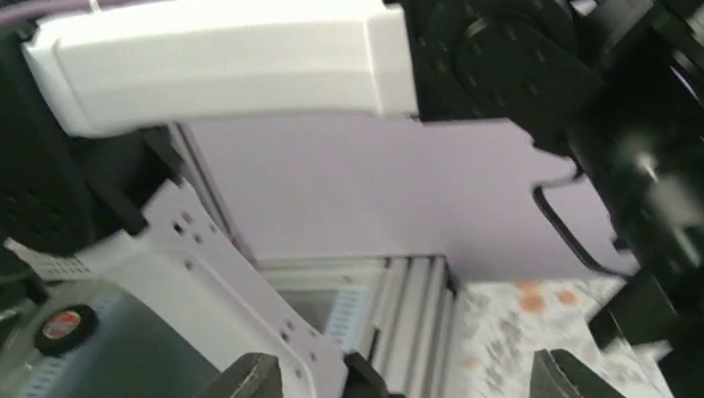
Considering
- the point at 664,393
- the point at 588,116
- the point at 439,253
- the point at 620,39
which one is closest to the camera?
the point at 620,39

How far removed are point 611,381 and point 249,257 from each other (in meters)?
0.504

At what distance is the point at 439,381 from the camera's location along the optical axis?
595mm

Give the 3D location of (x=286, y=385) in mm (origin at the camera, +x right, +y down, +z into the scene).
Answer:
(-43, 126, 395)

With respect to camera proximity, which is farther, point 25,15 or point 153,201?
point 153,201

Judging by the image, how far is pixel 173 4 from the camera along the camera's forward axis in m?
0.256

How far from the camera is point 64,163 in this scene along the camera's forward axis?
29.2 cm

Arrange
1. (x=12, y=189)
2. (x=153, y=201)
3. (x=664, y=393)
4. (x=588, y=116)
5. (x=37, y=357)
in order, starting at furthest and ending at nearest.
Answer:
(x=37, y=357) → (x=664, y=393) → (x=153, y=201) → (x=12, y=189) → (x=588, y=116)

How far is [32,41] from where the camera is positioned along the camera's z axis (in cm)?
26.9

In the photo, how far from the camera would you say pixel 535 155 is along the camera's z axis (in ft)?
2.025

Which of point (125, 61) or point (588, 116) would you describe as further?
point (125, 61)

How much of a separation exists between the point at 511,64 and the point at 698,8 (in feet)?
0.235

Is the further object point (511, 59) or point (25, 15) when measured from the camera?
point (25, 15)

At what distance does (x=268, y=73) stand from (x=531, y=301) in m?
0.495

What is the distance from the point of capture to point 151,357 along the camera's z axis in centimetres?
73.1

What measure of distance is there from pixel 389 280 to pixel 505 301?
153 millimetres

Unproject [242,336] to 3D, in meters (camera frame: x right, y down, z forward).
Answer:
(-0.069, 0.088, 0.377)

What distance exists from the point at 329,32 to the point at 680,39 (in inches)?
5.34

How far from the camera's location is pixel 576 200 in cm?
63.7

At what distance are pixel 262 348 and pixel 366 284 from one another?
366mm

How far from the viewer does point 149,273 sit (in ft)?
1.137

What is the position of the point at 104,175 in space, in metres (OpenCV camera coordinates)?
(-0.129, -0.013, 0.312)

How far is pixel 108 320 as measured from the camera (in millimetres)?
816
